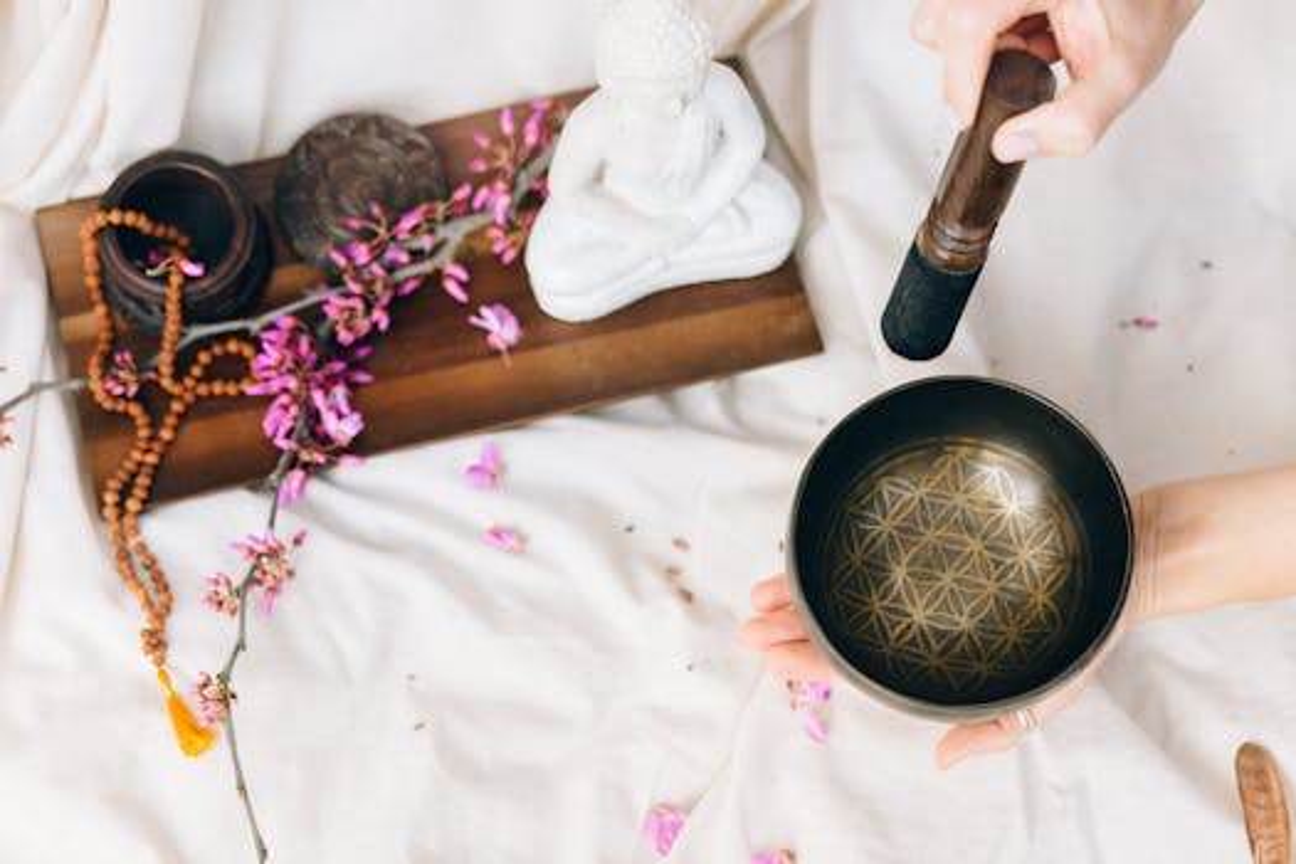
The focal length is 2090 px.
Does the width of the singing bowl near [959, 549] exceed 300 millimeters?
No
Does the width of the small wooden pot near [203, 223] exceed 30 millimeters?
Yes
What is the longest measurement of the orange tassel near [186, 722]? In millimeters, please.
About 42 millimeters
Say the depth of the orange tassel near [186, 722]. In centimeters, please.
About 93.8 centimeters
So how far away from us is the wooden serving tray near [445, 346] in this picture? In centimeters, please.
About 98.6 centimeters
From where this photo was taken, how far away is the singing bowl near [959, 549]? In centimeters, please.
About 91.1 centimeters
